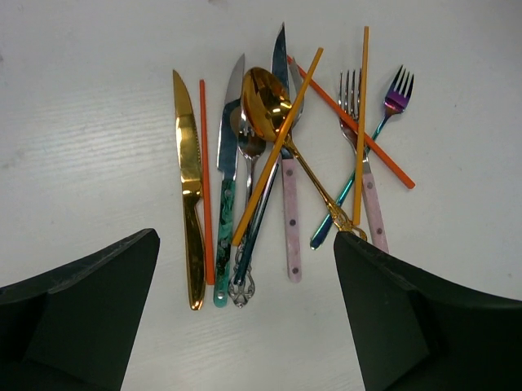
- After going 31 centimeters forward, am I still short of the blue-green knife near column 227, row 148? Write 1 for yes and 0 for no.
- 0
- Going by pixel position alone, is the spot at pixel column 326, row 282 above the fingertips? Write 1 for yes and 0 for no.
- 0.
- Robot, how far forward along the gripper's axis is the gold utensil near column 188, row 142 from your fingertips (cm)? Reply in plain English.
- The gripper's remaining advance to be level with the gold utensil near column 188, row 142 is 14.1 centimeters.
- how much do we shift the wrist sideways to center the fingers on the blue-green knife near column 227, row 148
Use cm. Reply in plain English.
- The left/right gap between the gripper fingers and the blue-green knife near column 227, row 148 measures 2.4 centimeters to the left.
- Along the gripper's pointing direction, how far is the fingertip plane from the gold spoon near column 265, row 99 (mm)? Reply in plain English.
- Measured along the approach axis, the fingertips are short of the gold spoon near column 265, row 99 by 139 millimeters.
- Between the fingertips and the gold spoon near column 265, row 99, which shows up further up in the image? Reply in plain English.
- The gold spoon near column 265, row 99 is further up in the image.
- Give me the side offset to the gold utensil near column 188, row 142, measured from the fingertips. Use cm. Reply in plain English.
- The horizontal offset in the image from the tool tip to the gold utensil near column 188, row 142 is 5.8 centimeters to the left.
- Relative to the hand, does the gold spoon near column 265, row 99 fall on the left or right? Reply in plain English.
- Compared with the jaws, the gold spoon near column 265, row 99 is off to the right.
